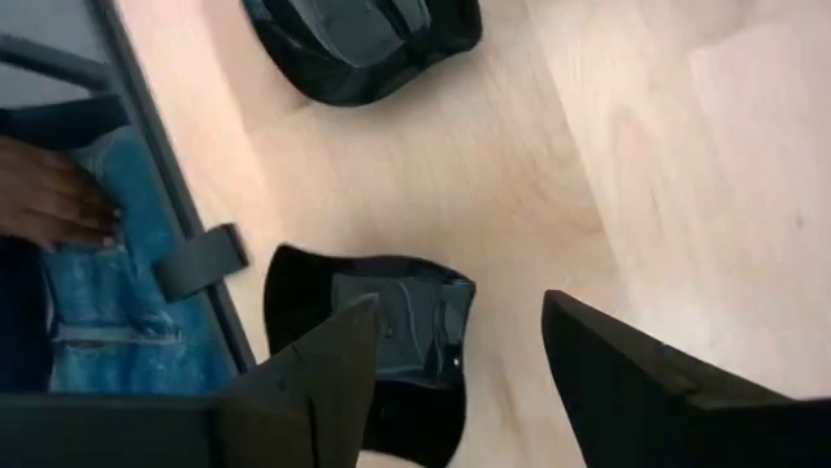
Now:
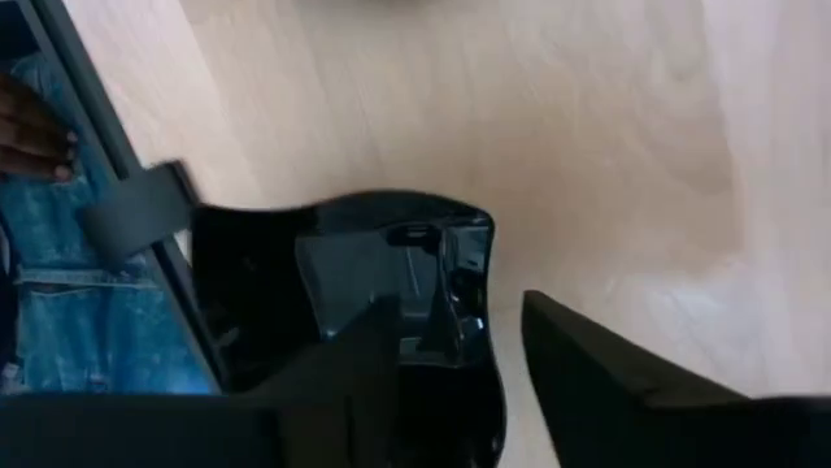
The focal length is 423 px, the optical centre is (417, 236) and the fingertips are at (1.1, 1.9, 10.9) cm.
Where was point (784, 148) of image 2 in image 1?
[631, 212]
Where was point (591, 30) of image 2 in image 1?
[504, 135]
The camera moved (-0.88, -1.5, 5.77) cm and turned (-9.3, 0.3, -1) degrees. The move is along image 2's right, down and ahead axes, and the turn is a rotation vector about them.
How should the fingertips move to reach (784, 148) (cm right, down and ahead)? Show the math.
In image 1: (631, 212)
Lens distortion: small
Without the rotation = (631, 212) rotated by (9.3, -0.3, 1) degrees = (634, 146)
Disparity in x = 634 − 784 = -150 px
Pixels from centre = 634 − 417 = 217 px
Depth = (focal length × move right − pixels from centre × move ahead) ÷ disparity = (423 × (-0.88) − 217 × 5.77) ÷ (-150) = (-372.24 − 1252.09) ÷ (-150) = -1624.33 ÷ (-150) = 10.8 cm
Right of the camera = (x − centre x) × depth ÷ focal length = (784 − 417) × 10.8 ÷ 423 = 9.4 cm
Down from the camera = (y − centre y) × depth ÷ focal length = (148 − 236) × 10.8 ÷ 423 = -2.2 cm
Offset = (right, down, depth) − fingertips = (9.4, -2.2, 10.8) − (1.1, 1.9, 10.9) = (8.3, -4.1, -0.1) cm
Would the fingertips close on that exact spot? no
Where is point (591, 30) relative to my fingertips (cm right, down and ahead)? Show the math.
In image 1: (504, 135)
Lens distortion: small
Without the rotation = (504, 135) rotated by (9.3, -0.3, 1) degrees = (509, 61)
Disparity in x = 509 − 591 = -82 px
Pixels from centre = 509 − 417 = 92 px
Depth = (focal length × move right − pixels from centre × move ahead) ÷ disparity = (423 × (-0.88) − 92 × 5.77) ÷ (-82) = (-372.24 − 530.84) ÷ (-82) = -903.08 ÷ (-82) = 11.0 cm
Right of the camera = (x − centre x) × depth ÷ focal length = (591 − 417) × 11.0 ÷ 423 = 4.5 cm
Down from the camera = (y − centre y) × depth ÷ focal length = (30 − 236) × 11.0 ÷ 423 = -5.4 cm
Offset = (right, down, depth) − fingertips = (4.5, -5.4, 11.0) − (1.1, 1.9, 10.9) = (3.4, -7.3, 0.1) cm
Would the fingertips close on that exact spot? no
